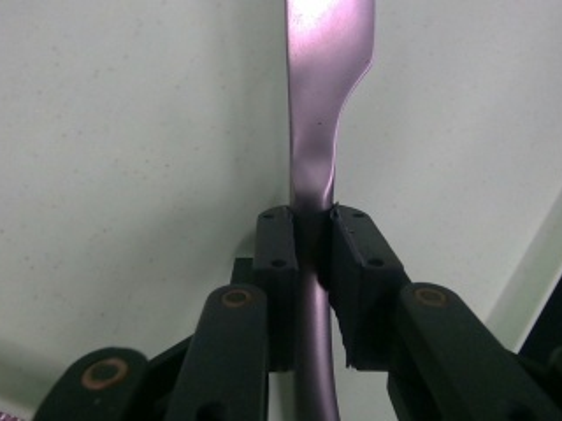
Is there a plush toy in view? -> No
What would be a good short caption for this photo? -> Black gripper holding a metal knife
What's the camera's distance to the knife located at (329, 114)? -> 8.9 centimetres.
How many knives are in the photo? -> One
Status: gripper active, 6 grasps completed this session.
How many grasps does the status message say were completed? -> 6 grasps
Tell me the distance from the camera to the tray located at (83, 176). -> 10.3 centimetres.
